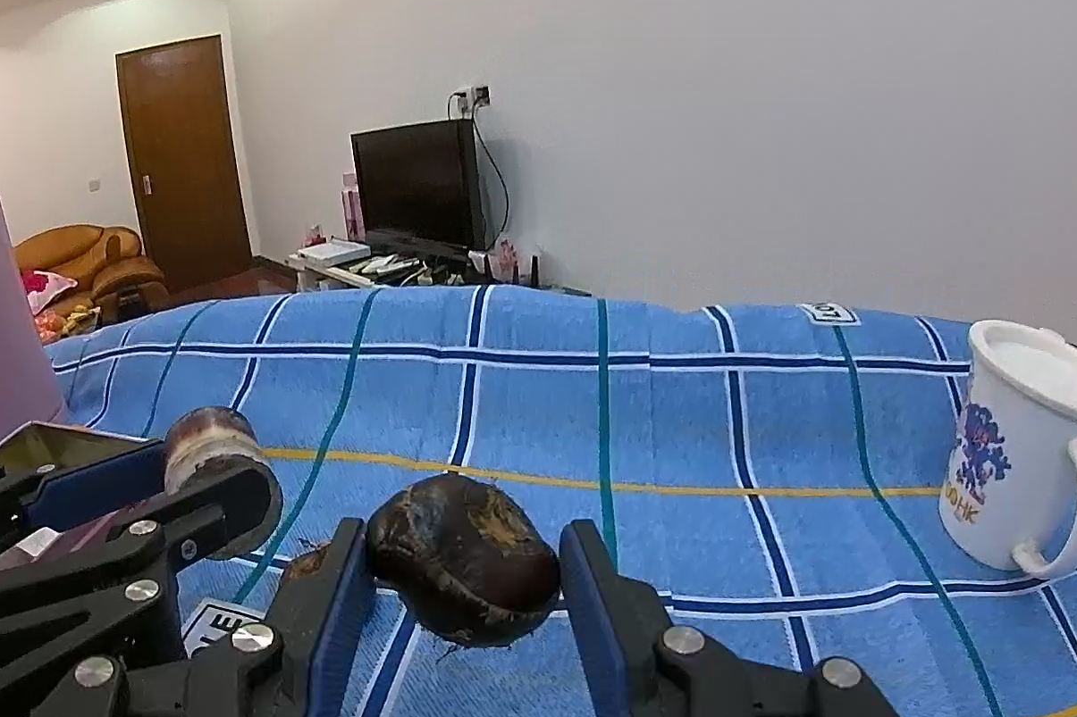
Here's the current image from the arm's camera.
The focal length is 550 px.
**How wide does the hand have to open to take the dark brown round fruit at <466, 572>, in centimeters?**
4.1

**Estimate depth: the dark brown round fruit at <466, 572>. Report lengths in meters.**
0.103

